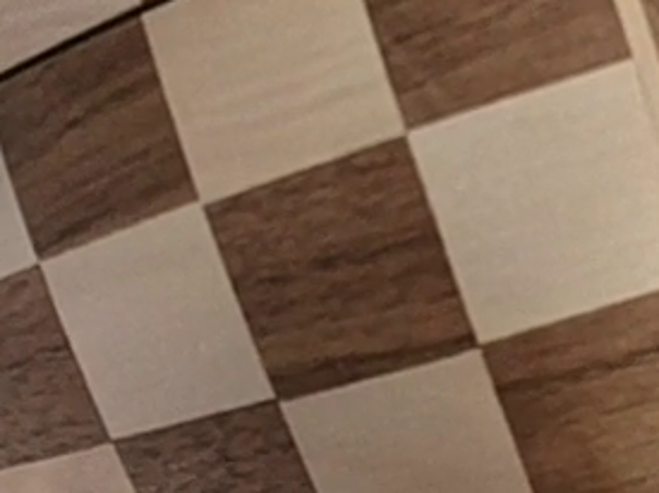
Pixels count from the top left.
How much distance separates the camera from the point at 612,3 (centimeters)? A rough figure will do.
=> That's 9 centimeters.
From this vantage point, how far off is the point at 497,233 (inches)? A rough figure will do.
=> 4 inches, roughly.
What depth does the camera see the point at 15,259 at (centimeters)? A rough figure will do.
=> The point at 15,259 sits about 12 centimeters away.
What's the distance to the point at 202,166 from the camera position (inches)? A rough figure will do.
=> The depth is 4 inches.
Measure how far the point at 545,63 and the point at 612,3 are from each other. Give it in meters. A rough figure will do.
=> About 0.01 meters apart.
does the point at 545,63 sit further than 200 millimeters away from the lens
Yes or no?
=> No
